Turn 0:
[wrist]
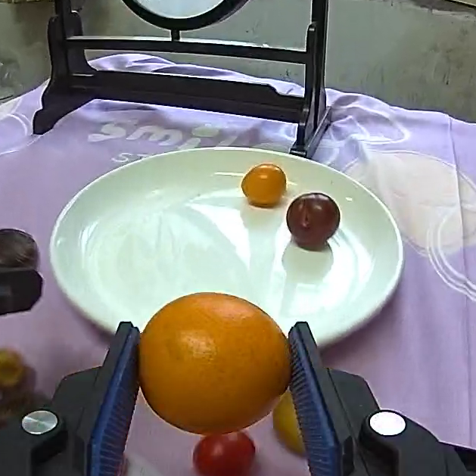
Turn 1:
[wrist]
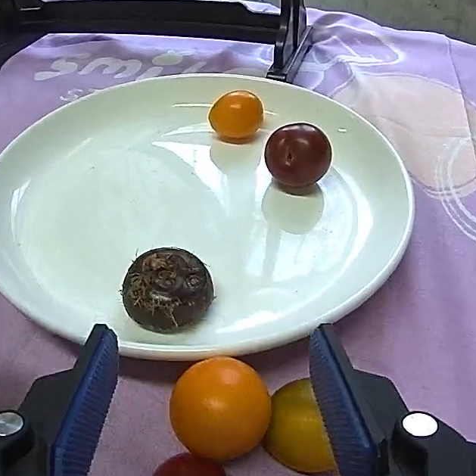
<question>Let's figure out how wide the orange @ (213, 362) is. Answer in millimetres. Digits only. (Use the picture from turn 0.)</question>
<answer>36</answer>
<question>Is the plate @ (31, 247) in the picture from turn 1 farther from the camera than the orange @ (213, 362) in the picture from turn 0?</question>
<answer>Yes.</answer>
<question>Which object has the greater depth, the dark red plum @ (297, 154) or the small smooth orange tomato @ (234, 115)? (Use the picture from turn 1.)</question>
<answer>small smooth orange tomato</answer>
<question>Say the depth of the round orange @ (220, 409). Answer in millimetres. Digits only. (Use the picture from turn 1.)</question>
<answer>148</answer>
